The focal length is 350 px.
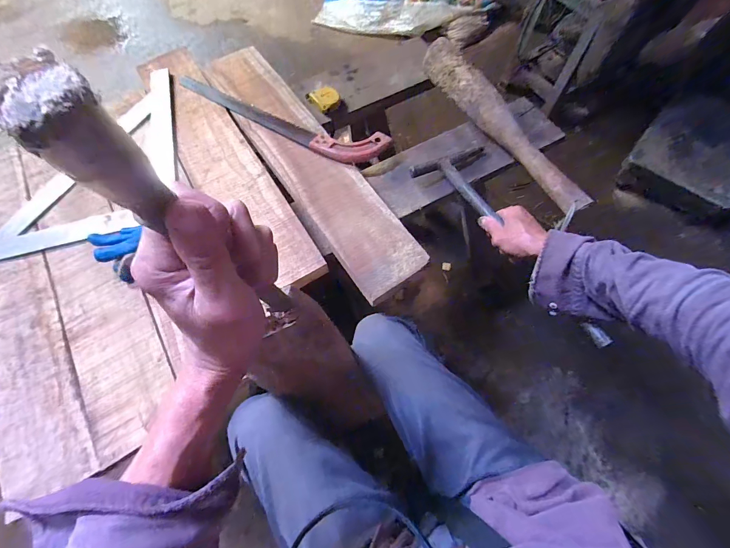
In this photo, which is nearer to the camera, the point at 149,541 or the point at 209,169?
the point at 149,541

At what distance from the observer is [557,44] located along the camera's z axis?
1214mm

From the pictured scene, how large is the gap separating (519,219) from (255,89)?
62.1 centimetres

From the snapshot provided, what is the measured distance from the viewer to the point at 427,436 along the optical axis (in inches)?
19.16

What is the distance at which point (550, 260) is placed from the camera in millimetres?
474

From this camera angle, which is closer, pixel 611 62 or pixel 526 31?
pixel 611 62

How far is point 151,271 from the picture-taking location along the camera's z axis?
190mm

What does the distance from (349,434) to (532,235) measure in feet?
1.285

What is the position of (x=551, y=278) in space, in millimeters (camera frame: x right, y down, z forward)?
(259, 6, 481)

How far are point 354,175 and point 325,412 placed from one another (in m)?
0.408

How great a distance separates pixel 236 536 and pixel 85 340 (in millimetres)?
636

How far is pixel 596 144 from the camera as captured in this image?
118.1 centimetres

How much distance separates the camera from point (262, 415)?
0.498 meters

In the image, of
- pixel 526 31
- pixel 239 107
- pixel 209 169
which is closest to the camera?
pixel 209 169

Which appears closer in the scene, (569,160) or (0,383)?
(0,383)

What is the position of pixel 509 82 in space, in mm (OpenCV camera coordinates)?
(608, -802, 1456)

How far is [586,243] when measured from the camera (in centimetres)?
45.6

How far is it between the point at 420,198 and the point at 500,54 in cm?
120.1

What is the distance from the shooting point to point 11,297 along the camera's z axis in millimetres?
562

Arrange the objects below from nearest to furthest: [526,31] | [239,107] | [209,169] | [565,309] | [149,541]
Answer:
1. [149,541]
2. [565,309]
3. [209,169]
4. [239,107]
5. [526,31]

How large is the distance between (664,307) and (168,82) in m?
0.955

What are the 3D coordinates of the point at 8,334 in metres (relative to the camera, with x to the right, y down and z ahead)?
(-0.550, 0.093, 0.535)

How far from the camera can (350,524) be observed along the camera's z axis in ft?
1.493
